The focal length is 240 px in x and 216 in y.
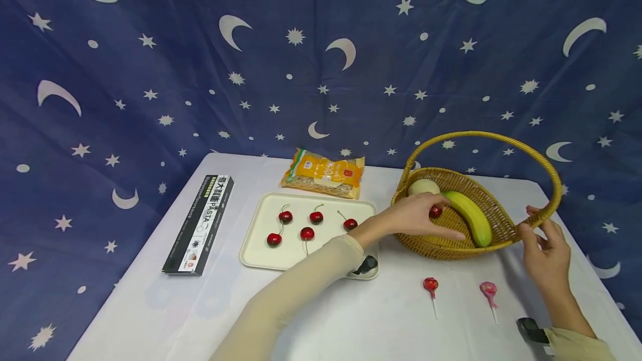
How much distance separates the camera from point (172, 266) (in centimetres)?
47.7

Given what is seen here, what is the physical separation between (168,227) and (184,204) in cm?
7.0

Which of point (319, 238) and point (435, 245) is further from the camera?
point (319, 238)

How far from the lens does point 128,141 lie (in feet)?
1.72

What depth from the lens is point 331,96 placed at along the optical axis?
0.56m

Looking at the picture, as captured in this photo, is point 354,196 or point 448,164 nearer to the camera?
point 354,196

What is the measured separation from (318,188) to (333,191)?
0.04 metres

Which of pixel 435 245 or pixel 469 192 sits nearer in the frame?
pixel 435 245

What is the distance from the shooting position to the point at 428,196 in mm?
461

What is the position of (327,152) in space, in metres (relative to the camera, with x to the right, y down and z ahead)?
(0.020, -0.095, 0.734)

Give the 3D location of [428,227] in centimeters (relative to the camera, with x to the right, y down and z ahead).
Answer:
(18.6, 9.0, 41.4)

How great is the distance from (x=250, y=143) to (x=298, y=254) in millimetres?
392

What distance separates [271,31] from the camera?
17.76 inches

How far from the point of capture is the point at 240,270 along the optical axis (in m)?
0.51

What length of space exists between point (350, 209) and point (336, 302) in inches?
9.43

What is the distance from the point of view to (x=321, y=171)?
661mm

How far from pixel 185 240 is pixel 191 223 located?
0.04 metres

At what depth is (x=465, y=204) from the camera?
1.924 ft

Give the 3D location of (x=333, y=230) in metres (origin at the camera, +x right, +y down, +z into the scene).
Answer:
(0.029, 0.133, 0.576)

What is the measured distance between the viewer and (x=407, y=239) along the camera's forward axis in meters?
0.53

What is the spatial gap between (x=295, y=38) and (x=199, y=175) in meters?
0.47

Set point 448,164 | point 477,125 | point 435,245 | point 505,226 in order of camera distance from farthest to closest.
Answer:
point 448,164 > point 477,125 > point 505,226 > point 435,245

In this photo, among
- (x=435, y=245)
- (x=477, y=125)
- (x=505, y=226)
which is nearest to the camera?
(x=435, y=245)
